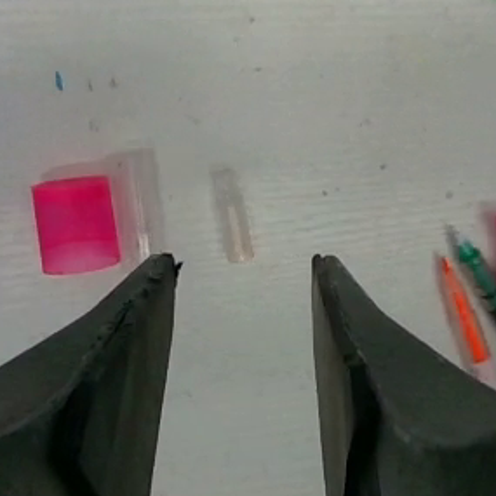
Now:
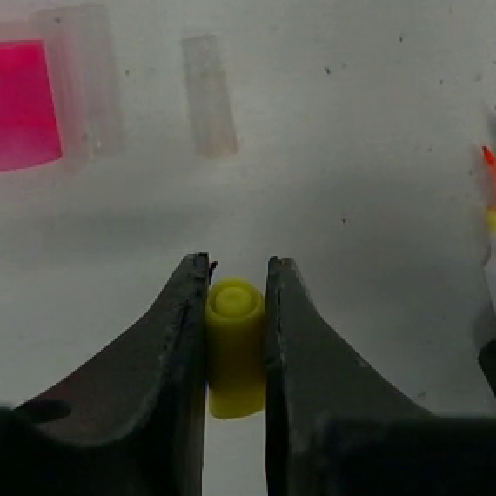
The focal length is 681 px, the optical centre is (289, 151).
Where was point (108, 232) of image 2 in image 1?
hidden
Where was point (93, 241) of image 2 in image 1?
hidden
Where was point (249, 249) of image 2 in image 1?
[264, 332]
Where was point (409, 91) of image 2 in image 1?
[391, 207]
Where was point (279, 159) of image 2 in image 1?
[286, 261]
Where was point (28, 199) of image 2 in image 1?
[95, 291]
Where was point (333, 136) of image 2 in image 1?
[329, 243]
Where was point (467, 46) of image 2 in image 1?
[437, 171]
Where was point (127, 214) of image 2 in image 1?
hidden
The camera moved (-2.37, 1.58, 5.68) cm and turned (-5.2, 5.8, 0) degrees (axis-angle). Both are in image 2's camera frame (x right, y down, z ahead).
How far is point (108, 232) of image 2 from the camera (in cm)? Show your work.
Match in image 1: hidden, so can't triangulate
Depth ≈ 19.2 cm
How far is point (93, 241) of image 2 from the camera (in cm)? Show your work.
Match in image 1: hidden, so can't triangulate
Depth ≈ 19.1 cm
